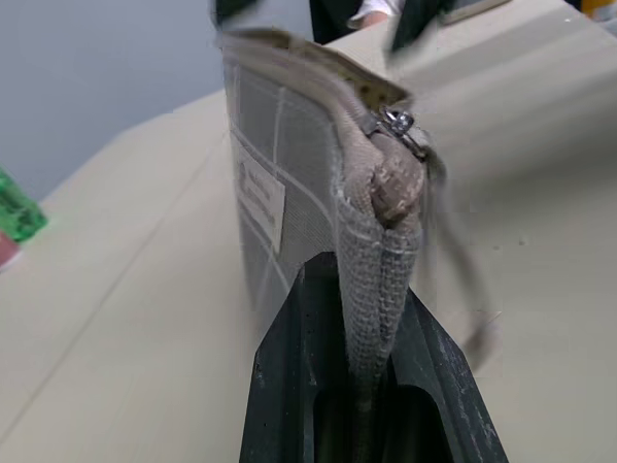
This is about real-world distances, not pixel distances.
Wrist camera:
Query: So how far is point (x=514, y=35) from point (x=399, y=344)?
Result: Approx. 416 mm.
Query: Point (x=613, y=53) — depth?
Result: Approx. 282 mm.
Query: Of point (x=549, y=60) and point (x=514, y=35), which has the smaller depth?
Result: Point (x=549, y=60).
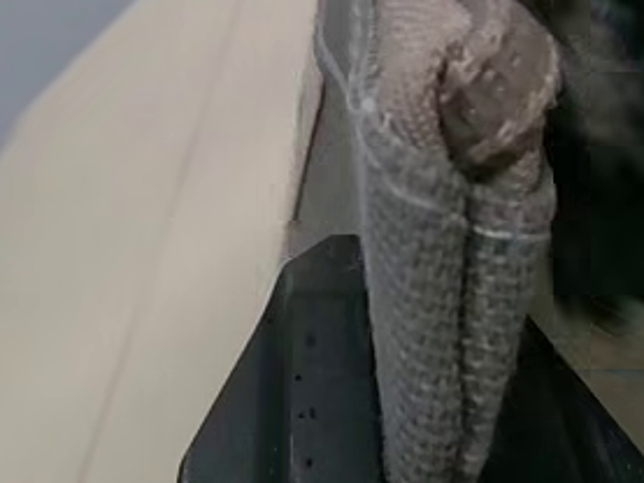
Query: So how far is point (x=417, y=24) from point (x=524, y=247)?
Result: Approx. 18 mm.
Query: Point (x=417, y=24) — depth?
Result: Approx. 66 mm.
